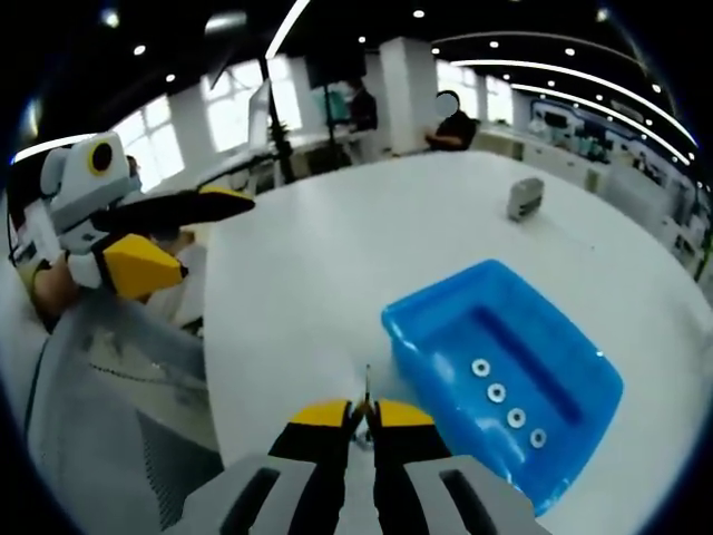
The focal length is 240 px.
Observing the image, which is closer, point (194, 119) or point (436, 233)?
point (436, 233)

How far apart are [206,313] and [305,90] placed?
4.373m

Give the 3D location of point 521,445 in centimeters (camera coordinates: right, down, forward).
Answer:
(11.7, 11.5, 11.0)

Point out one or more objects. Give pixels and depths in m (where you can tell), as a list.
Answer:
- tweezers (368, 385)
- blue container (437, 303): 0.177 m

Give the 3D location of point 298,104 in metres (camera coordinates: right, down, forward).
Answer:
(-1.040, -3.090, 3.041)

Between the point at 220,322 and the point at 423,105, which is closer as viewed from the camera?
the point at 220,322

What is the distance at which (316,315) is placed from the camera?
0.237m

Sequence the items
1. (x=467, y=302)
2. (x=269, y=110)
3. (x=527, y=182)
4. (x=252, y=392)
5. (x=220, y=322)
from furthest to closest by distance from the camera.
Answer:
(x=269, y=110) > (x=527, y=182) > (x=220, y=322) > (x=467, y=302) > (x=252, y=392)

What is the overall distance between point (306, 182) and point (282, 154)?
250 mm

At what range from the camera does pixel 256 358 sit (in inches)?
7.99

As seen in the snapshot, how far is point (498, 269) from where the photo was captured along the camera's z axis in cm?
17.9

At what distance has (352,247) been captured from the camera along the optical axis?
32.6cm

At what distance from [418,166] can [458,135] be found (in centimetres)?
145.8

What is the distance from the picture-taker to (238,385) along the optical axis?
7.13 inches

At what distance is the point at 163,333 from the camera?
0.178 meters

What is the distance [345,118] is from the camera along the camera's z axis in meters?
1.407

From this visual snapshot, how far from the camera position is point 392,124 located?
11.324 feet

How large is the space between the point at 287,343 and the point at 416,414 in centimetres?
15.6
